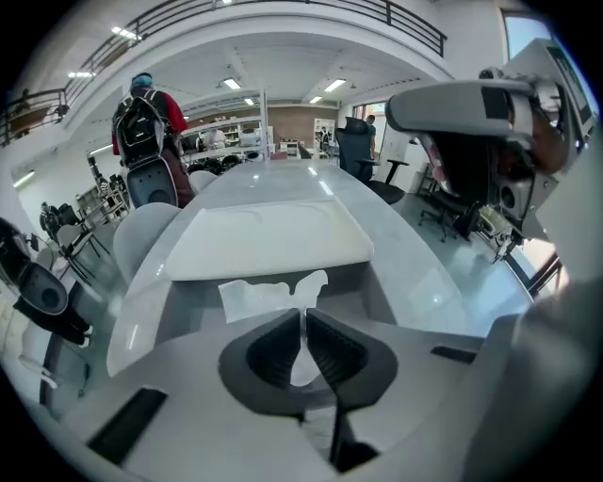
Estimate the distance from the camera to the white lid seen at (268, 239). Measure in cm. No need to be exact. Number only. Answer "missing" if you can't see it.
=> 17
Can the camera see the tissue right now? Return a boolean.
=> True
